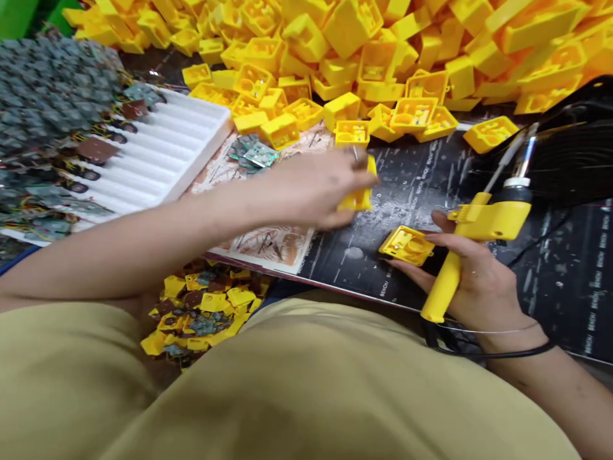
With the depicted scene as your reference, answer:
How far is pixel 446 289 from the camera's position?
0.574 ft

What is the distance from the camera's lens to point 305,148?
294 mm

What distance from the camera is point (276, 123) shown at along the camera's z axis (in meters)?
0.259

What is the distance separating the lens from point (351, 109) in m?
0.271

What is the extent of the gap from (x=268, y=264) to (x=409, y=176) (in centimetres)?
23.8

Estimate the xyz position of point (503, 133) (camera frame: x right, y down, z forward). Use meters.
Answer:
(0.243, -0.158, 0.246)

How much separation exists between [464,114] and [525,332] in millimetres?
348

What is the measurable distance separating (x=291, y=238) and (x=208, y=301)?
300mm

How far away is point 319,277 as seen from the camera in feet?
0.806

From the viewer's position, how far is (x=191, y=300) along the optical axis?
43.3cm

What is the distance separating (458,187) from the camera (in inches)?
10.05

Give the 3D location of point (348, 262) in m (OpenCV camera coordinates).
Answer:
(0.051, 0.052, 0.246)

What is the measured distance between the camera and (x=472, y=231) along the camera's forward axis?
0.160m

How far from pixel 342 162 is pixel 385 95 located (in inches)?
7.23

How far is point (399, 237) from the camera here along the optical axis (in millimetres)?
224

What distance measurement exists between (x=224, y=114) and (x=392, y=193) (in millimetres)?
280

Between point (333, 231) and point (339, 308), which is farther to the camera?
point (339, 308)

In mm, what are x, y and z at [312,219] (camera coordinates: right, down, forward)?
(5, -11, 161)

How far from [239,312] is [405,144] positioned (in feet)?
1.695
